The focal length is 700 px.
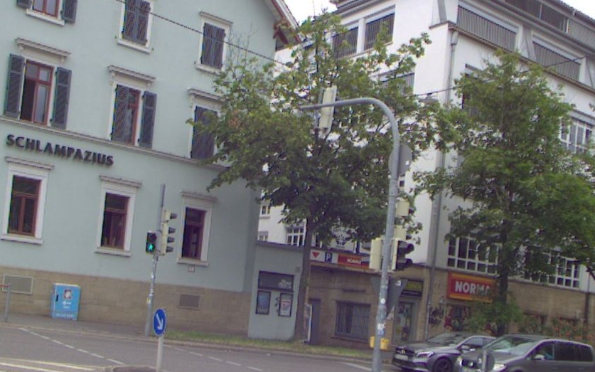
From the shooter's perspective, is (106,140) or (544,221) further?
(544,221)

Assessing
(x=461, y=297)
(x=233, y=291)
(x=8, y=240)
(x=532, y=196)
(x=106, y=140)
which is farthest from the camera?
(x=461, y=297)

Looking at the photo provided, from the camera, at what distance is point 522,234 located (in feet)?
89.6

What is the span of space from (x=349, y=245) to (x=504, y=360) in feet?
40.0

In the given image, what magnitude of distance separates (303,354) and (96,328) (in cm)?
652

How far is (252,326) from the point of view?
86.9ft

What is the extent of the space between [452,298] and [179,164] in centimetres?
1527

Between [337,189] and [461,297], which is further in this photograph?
[461,297]

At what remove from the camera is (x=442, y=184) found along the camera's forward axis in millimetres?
30053

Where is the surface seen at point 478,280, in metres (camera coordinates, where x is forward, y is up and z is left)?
(34.42, -4.46, -8.75)

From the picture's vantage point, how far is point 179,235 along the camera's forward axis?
81.7ft

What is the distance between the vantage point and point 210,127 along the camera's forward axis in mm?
23858

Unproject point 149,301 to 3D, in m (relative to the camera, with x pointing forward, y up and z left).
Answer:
(23.94, -3.83, 5.17)

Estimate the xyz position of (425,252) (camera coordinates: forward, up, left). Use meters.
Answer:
(32.75, -3.02, -5.89)

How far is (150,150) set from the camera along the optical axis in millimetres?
24376

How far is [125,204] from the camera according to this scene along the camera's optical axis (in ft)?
82.9

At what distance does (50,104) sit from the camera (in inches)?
887

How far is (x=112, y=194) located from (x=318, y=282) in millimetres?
14581

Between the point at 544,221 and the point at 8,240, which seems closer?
the point at 8,240

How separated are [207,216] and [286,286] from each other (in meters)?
4.47

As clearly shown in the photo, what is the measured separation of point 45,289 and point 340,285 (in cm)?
1594

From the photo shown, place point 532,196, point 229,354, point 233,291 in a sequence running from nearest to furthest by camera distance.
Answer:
point 229,354
point 233,291
point 532,196

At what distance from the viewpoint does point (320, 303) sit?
3497 centimetres
